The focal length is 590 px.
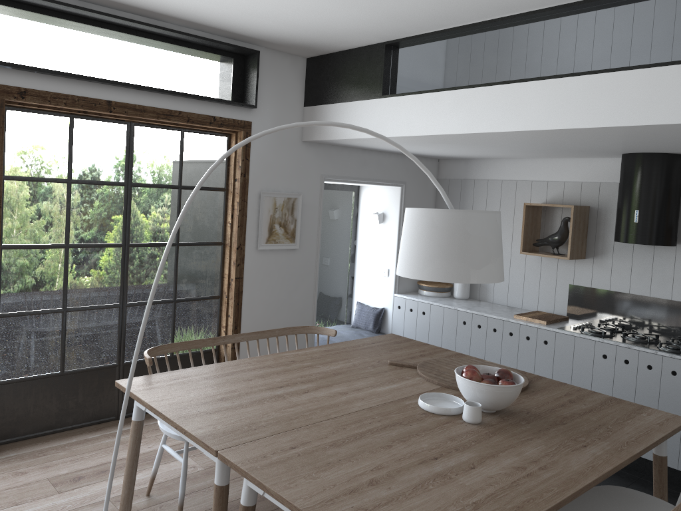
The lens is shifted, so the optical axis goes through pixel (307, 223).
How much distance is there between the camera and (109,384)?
4.19m

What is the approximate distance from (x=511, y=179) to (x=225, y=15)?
318 cm

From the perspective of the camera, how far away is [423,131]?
4.01 meters

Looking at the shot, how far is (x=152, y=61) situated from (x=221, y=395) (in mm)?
2534

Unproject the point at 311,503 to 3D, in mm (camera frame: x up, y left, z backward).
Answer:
(-872, -18, -1836)

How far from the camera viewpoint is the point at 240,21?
13.0 ft

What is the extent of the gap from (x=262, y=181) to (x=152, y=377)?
2.16 metres

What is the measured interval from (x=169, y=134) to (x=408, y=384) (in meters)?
2.51

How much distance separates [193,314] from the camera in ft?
15.1

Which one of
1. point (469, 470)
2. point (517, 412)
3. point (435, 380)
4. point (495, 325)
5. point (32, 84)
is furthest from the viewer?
point (495, 325)

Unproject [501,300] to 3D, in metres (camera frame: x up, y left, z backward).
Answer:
(-0.73, -1.87, -5.65)

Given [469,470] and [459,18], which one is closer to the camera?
[469,470]

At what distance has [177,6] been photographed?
3729mm

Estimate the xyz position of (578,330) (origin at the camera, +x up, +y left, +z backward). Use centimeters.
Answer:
(-84, -215, -464)

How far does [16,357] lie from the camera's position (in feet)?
12.4

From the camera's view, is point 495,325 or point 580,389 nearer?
point 580,389

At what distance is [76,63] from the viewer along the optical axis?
3.85 meters

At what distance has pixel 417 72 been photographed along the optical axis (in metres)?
4.15

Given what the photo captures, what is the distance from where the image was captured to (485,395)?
8.62 ft

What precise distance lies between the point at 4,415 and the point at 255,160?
248cm

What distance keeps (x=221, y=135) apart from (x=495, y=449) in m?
3.14

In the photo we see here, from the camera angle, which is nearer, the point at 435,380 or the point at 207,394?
the point at 207,394

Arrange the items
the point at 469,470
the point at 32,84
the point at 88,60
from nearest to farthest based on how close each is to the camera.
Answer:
the point at 469,470 → the point at 32,84 → the point at 88,60
